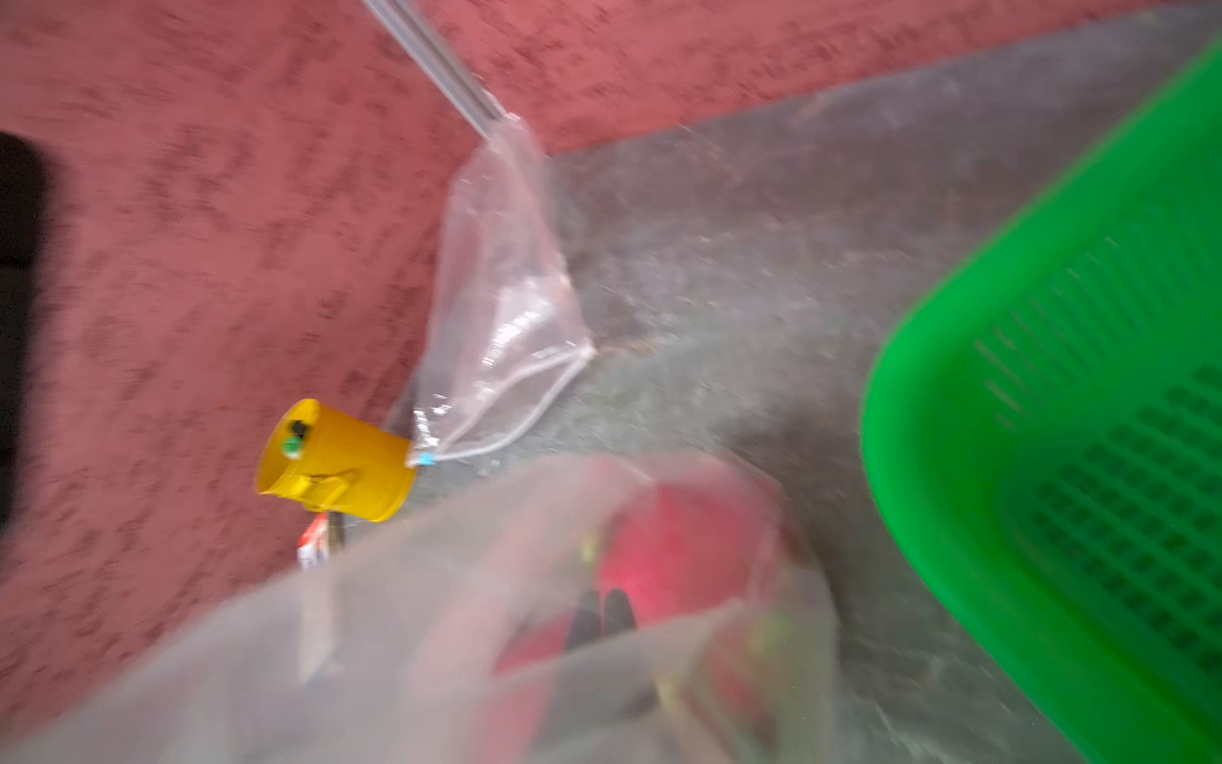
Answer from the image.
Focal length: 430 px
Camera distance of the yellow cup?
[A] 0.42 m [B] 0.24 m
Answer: [A] 0.42 m
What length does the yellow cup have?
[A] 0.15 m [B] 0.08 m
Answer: [A] 0.15 m
